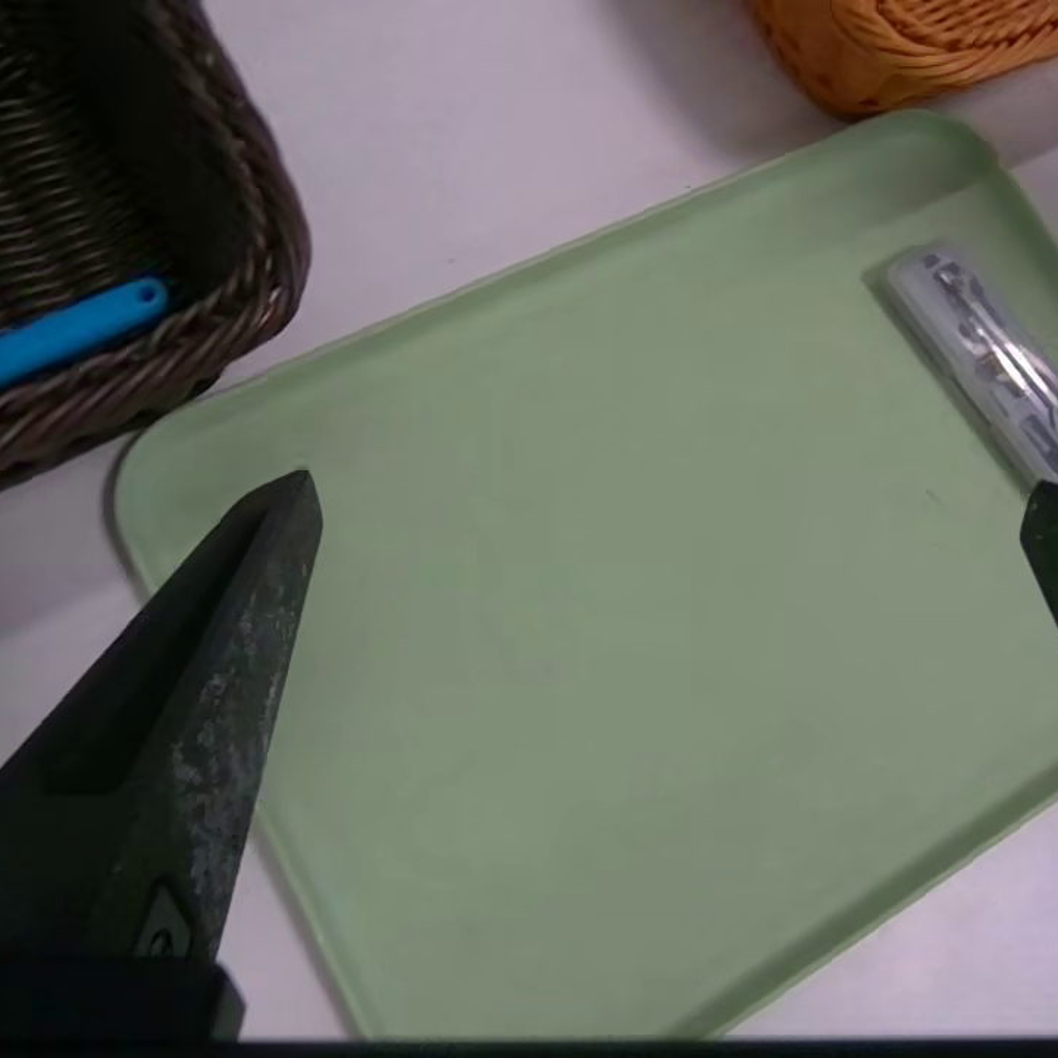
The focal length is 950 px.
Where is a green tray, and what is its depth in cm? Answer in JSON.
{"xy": [685, 703], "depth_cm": 33.6}
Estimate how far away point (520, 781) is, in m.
0.321
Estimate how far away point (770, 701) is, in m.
0.341
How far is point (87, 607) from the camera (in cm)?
31.6
